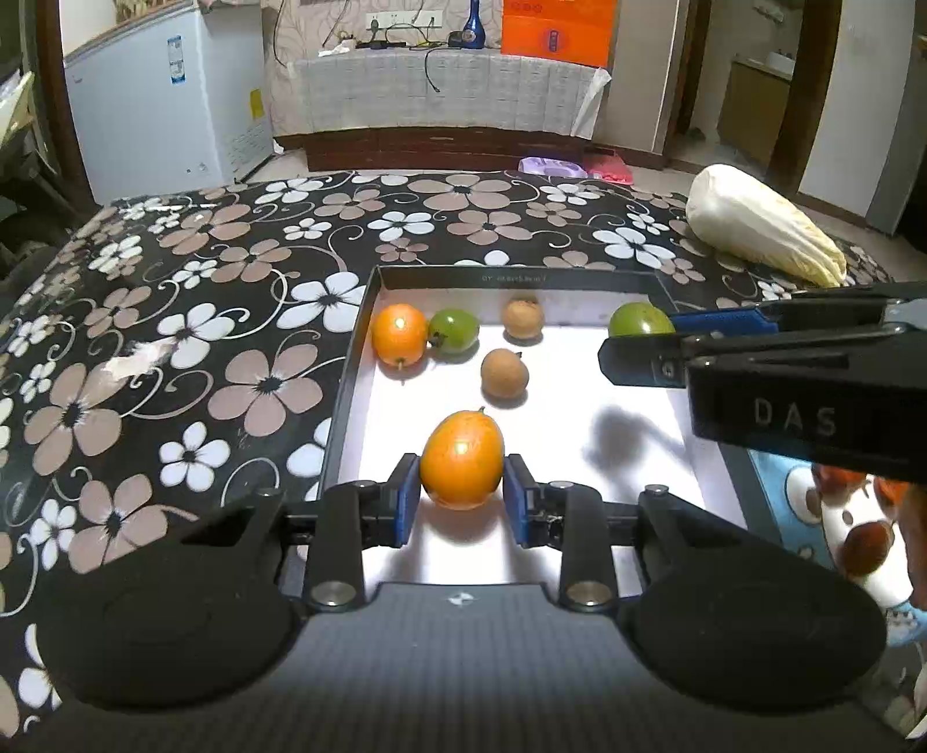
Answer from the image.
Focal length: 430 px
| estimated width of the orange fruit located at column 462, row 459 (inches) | 1.1 |
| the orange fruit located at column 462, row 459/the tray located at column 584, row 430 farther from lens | tray |
